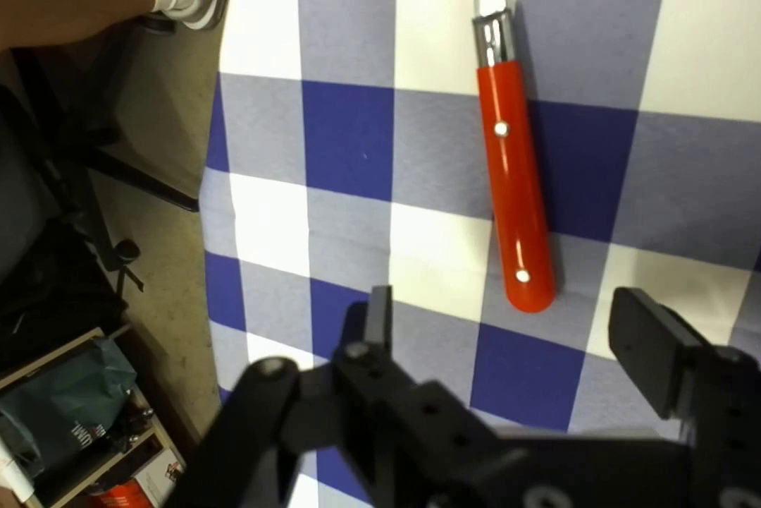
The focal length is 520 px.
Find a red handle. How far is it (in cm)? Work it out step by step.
Position in the image: (518, 190)
Endpoints: (497, 64), (533, 311)
Size in pixels = √((533 − 497)² + (311 − 64)²) = 250 px
True size ≈ 8.4 cm
Depth = focal length × true size / size in pixels = 520 × 8.4 / 250 = 17.5 cm
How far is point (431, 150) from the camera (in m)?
0.190
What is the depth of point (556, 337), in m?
0.196
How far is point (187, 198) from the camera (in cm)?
125.7
